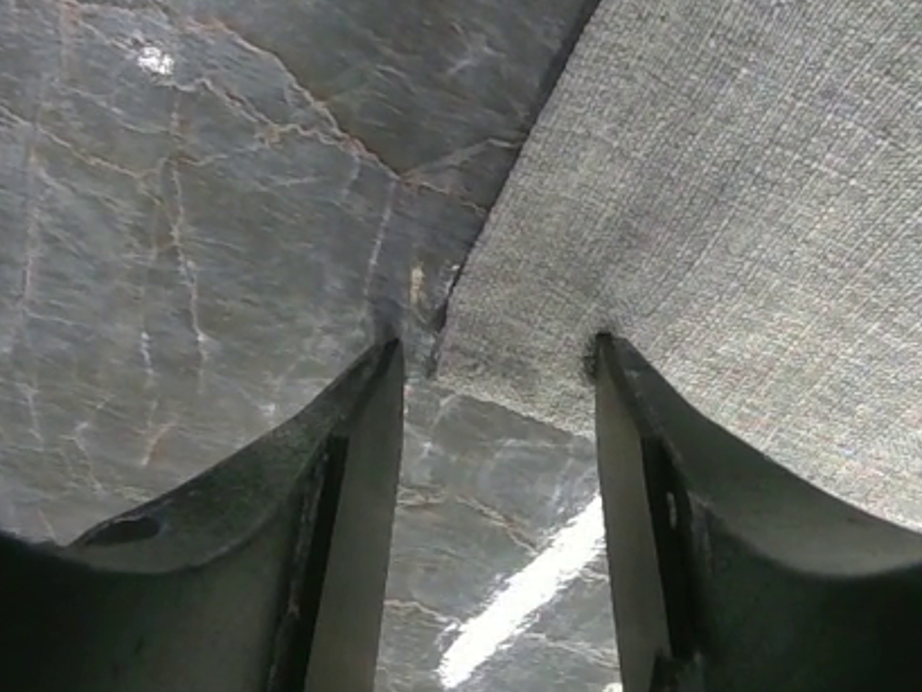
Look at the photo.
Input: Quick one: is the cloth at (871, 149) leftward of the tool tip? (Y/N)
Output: N
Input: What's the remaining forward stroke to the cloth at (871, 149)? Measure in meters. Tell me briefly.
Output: 0.016 m forward.
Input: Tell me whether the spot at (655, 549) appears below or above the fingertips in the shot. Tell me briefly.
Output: In the shot, the spot at (655, 549) is below the fingertips.
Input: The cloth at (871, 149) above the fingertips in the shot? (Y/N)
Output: Y.
